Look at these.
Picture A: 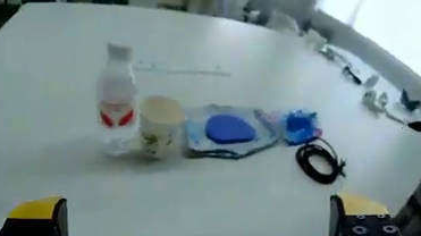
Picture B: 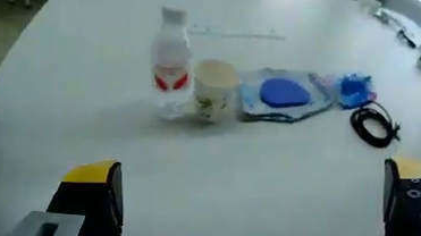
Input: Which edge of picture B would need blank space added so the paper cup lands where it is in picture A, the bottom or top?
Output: Top
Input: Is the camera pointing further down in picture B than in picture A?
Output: Yes
